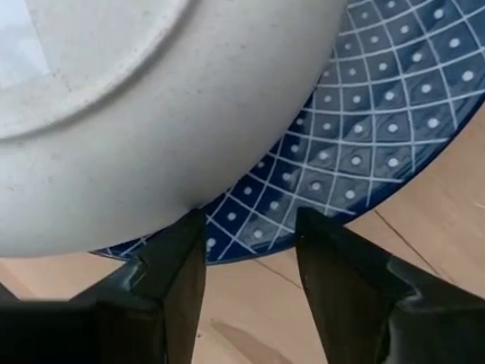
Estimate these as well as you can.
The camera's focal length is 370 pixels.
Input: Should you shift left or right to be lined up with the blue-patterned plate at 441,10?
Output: The blue-patterned plate at 441,10? right.
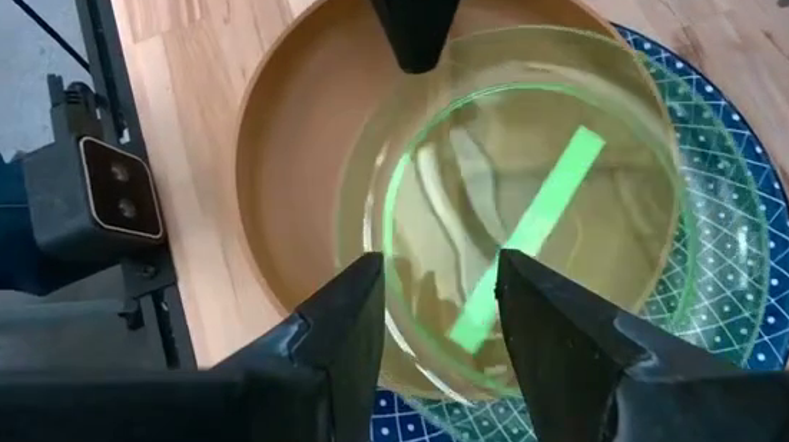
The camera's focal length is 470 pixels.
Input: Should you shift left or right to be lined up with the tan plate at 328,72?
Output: The tan plate at 328,72? left.
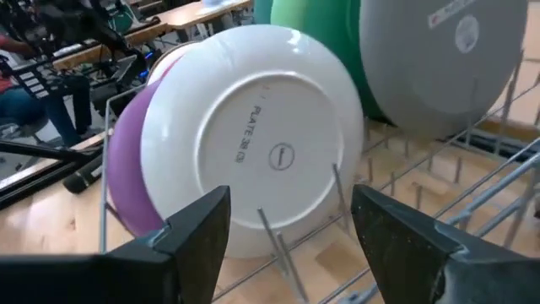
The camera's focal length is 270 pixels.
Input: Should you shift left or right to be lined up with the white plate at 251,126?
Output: The white plate at 251,126? left.
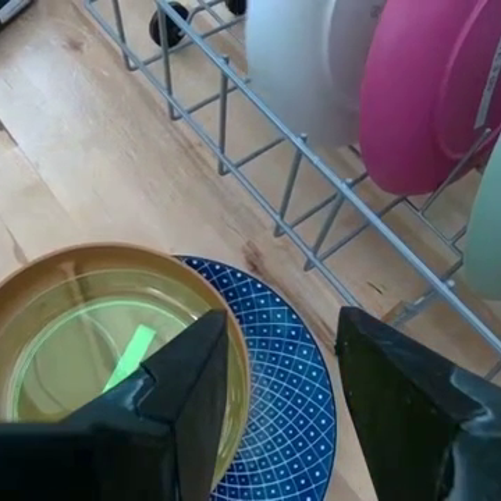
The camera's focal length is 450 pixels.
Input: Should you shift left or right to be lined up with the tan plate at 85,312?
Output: The tan plate at 85,312? left.
